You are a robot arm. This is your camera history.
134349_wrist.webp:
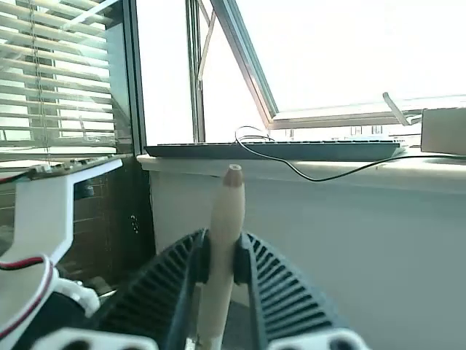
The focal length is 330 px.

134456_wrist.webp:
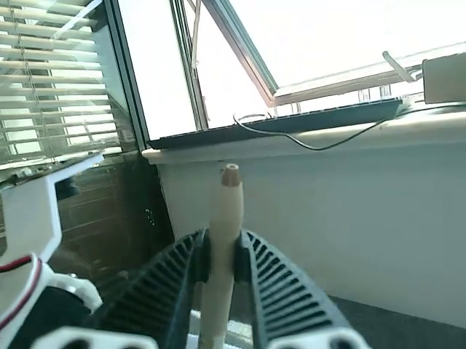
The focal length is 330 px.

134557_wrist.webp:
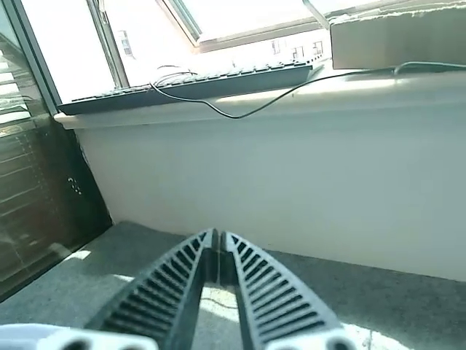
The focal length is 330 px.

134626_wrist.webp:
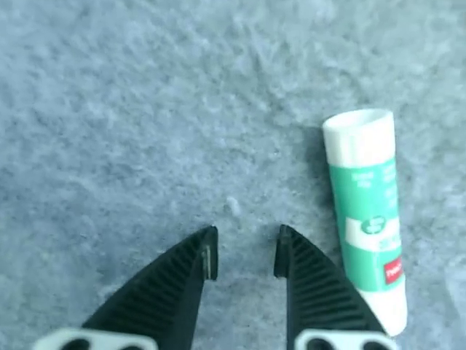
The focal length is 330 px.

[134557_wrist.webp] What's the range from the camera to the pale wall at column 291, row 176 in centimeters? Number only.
46.7
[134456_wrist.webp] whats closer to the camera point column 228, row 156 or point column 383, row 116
point column 383, row 116
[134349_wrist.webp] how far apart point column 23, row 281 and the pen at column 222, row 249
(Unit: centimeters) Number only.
7.6
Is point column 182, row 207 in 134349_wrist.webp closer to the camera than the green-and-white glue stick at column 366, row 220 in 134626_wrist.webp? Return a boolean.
false
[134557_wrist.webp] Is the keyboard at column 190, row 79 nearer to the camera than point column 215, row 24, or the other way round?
keyboard at column 190, row 79
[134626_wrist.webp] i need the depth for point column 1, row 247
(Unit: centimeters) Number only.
13.0
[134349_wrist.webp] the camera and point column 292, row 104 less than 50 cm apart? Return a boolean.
false
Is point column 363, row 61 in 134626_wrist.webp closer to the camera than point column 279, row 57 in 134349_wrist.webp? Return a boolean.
true
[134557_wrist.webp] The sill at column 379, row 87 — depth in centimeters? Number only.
33.3
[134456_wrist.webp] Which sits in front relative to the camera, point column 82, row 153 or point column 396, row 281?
point column 396, row 281
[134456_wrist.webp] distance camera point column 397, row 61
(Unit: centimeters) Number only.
69.0
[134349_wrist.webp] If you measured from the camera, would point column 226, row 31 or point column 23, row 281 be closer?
point column 23, row 281
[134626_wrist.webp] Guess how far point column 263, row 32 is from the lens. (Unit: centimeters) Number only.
10.0
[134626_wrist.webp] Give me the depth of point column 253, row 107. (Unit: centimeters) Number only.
10.8
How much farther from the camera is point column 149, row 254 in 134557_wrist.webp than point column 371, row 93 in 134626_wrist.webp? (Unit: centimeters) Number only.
51.7
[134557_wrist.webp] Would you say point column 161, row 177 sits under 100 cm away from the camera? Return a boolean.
true
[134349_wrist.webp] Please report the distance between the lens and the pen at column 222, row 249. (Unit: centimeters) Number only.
12.0
